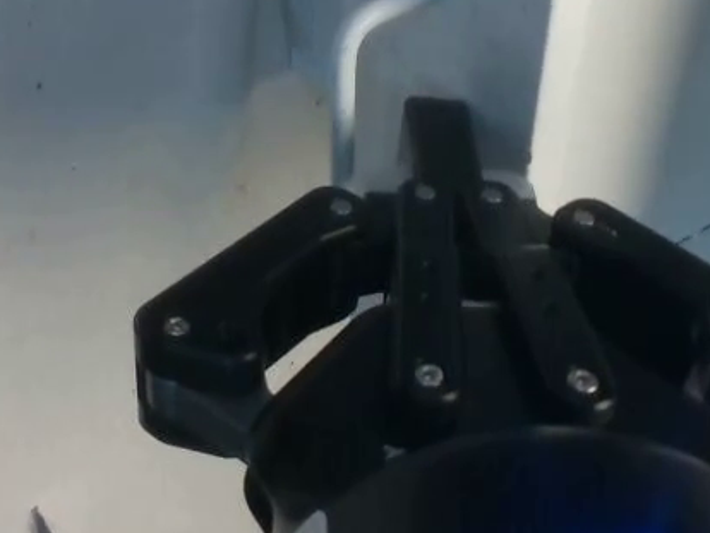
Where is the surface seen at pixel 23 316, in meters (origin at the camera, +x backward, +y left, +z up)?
(-0.591, 0.191, -0.029)

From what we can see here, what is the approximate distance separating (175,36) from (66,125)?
0.075m

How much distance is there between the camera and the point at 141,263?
0.627 meters

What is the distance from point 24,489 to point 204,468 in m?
0.151

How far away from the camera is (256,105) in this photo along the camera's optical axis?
24.29 inches

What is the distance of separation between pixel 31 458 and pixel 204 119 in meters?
0.250

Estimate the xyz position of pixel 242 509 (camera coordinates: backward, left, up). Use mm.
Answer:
(-847, 92, -200)

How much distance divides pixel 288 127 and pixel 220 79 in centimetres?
6.7

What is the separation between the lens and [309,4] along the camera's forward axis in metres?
0.575

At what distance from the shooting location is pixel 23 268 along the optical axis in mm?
572

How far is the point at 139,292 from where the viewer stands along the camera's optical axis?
63.8cm

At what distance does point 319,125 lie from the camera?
65.8cm

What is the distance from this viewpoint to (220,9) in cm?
56.3

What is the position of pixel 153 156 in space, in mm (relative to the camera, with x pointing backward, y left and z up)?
(-588, 114, 62)

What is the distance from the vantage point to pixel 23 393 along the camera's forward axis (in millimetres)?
623

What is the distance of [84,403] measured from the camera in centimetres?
66.3
